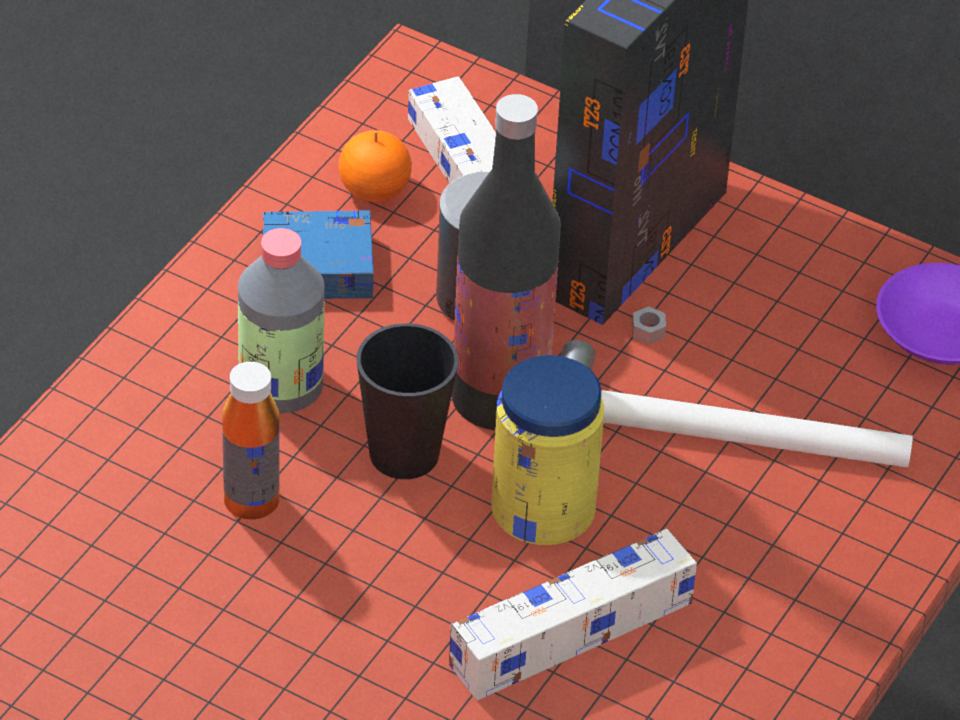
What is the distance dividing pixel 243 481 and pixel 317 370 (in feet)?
0.45

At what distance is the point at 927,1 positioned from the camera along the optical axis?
3.21 m

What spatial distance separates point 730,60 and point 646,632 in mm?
494

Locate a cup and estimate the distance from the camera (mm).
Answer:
(406, 396), 2733 mm

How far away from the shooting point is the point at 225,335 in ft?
9.57

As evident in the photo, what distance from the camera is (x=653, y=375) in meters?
2.90

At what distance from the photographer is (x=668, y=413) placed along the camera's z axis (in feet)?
9.32

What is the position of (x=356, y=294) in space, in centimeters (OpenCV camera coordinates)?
(-9.9, -5.2, 294.7)

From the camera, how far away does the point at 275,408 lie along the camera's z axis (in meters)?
2.72

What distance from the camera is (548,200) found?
107.54 inches

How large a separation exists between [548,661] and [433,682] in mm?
85

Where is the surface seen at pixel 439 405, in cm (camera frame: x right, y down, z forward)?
(-3.0, 3.4, 275.8)

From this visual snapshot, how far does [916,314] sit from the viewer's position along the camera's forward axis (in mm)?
2956

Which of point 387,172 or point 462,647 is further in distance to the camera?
point 387,172

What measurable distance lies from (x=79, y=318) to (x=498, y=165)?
1.26 m

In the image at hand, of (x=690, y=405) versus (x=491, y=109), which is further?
(x=491, y=109)

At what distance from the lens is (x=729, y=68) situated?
2934 mm

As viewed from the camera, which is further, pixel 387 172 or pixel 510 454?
pixel 387 172
